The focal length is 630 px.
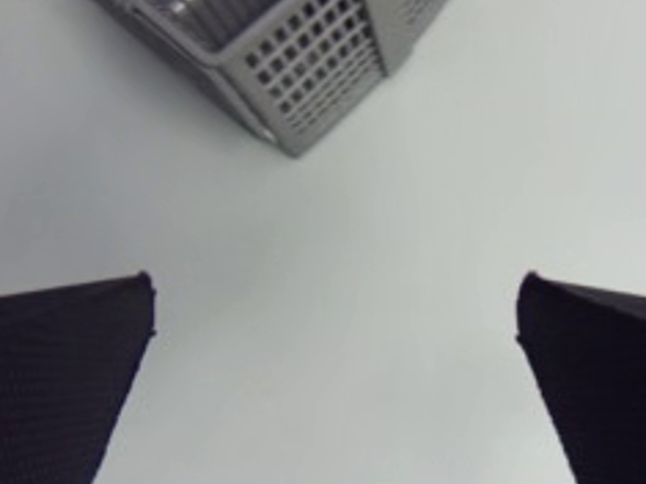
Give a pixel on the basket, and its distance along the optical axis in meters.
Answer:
[344,39], 0.253 meters

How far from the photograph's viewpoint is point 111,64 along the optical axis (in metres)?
0.359

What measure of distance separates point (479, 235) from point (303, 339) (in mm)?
97

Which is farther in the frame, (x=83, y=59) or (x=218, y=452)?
(x=83, y=59)

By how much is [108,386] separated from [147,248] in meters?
0.247

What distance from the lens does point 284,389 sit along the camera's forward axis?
0.972 feet

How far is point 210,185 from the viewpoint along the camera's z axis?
1.071ft

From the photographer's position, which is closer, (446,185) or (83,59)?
(446,185)

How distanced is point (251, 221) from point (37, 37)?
0.213 meters

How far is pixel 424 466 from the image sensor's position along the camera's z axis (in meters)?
0.274

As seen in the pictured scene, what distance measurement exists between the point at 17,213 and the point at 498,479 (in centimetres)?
30.6

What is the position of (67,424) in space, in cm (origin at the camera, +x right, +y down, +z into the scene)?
(-3.4, 2.6, 7.7)

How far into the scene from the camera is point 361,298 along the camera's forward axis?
11.67 inches

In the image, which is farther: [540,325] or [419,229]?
[419,229]

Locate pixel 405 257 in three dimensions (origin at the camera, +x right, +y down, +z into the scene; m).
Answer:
(0.039, 0.008, 0.295)

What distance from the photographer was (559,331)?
3.61 inches

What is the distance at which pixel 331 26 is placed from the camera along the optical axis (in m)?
0.239

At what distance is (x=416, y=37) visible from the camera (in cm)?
30.6
